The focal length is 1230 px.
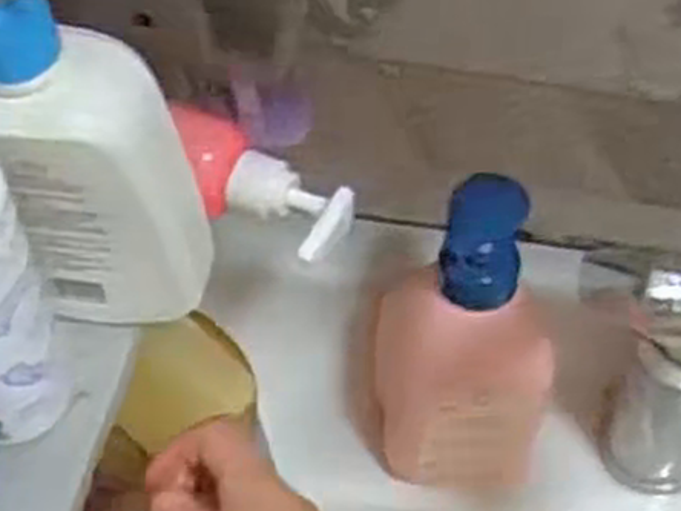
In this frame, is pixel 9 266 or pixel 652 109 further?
pixel 652 109

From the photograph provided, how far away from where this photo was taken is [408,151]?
2.079 feet

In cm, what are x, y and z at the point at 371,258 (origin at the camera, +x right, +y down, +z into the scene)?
(1.6, 0.1, 63.5)

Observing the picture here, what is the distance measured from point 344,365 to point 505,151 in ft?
0.502

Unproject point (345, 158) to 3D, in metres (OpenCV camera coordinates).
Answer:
(0.003, -0.050, 0.637)

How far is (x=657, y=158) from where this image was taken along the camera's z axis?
0.607 m

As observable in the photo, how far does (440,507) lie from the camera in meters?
0.632

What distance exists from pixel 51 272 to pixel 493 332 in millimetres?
204

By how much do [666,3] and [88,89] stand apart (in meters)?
0.252

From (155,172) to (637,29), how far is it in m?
0.228

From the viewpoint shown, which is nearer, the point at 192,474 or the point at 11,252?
the point at 11,252

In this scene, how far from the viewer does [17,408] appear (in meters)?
0.466

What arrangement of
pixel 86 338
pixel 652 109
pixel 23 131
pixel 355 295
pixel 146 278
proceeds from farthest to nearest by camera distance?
1. pixel 355 295
2. pixel 652 109
3. pixel 86 338
4. pixel 146 278
5. pixel 23 131

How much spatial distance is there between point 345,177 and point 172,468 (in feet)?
0.637

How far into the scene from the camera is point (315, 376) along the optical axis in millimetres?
691

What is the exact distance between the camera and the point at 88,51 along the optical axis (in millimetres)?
433

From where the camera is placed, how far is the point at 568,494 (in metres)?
0.690

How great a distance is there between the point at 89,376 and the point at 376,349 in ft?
0.554

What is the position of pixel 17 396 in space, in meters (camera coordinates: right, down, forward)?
(-0.121, 0.053, 0.460)

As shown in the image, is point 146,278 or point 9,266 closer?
point 9,266

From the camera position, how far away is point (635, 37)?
0.547 m

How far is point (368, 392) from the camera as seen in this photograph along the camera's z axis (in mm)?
666

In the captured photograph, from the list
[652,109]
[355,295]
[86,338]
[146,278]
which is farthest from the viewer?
[355,295]
